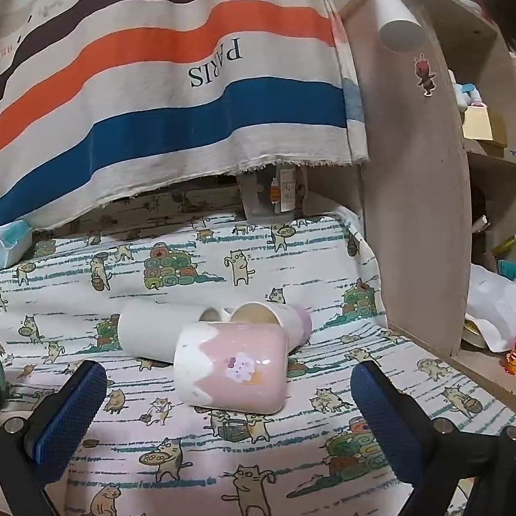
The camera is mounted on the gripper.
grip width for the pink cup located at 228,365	0.09 metres
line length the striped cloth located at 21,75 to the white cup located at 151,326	0.48 metres
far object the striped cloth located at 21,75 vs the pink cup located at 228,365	the striped cloth
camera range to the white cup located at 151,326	0.34 metres
